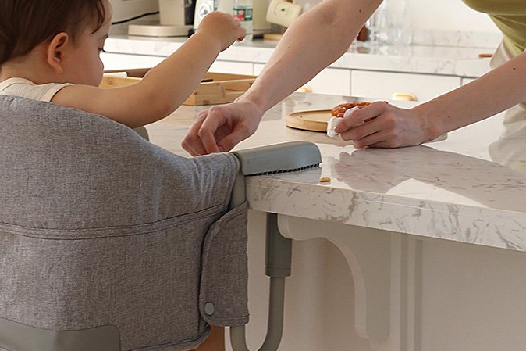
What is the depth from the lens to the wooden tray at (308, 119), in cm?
163.8
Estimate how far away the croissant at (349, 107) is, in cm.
154.2
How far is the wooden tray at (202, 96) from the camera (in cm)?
195.5
